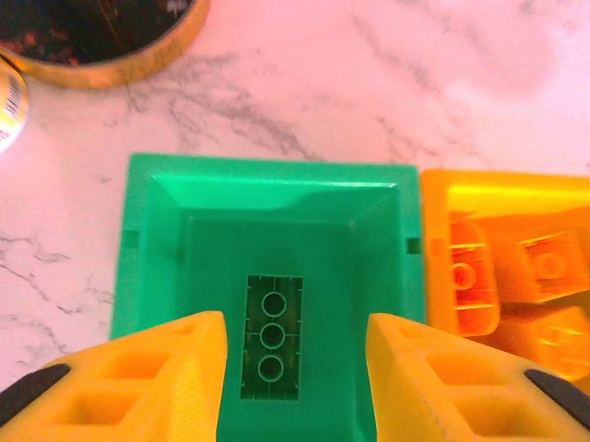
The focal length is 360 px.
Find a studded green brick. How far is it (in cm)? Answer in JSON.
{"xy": [272, 336], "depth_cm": 18.7}
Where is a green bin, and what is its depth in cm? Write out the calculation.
Pixel: (266, 166)
Opposite edges: (114, 294), (424, 308)
Apparent span = √((424 - 114)² + (308 - 294)²) = 310 px
Physical span ≈ 11.9 cm
Depth = focal length × physical span / apparent span = 360 × 11.9 / 310 = 13.8 cm
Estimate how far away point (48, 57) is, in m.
0.210
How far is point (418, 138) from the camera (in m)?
0.243
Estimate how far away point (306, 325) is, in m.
0.210
